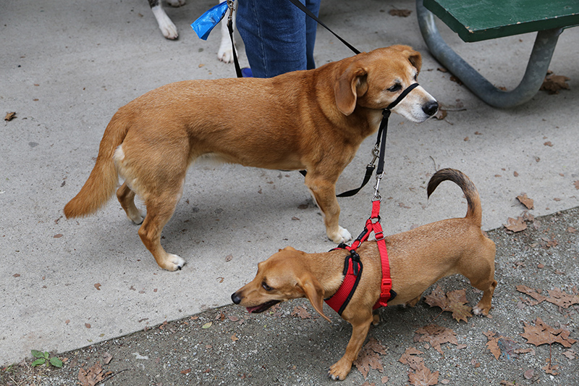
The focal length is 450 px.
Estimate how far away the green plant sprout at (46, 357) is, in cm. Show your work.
Edges: (32, 363), (62, 364)
Physical size ~ 19.1 cm
Size in pixels = sqrt((62 - 32)**2 + (364 - 363)**2) = 30 px
Depth = focal length * physical size / size in pixels = 450 * 19.1 / 30 = 286.5 cm
